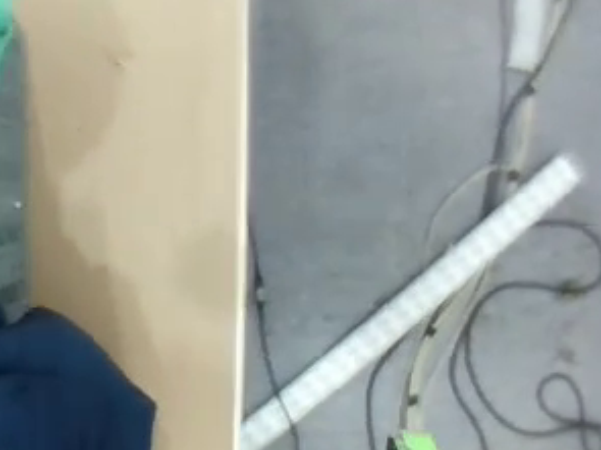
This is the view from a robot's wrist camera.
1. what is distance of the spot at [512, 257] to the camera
The depth is 1.39 m.
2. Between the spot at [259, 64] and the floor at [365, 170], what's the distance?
Close to 0.27 m.
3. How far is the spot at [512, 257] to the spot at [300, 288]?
~0.41 m
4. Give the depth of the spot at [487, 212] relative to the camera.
Roughly 1.38 m.
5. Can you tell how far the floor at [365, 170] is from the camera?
It's roughly 1.35 m from the lens.
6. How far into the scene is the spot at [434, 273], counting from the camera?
It's 1.36 m away.
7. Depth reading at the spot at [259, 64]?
Maybe 1.32 m.
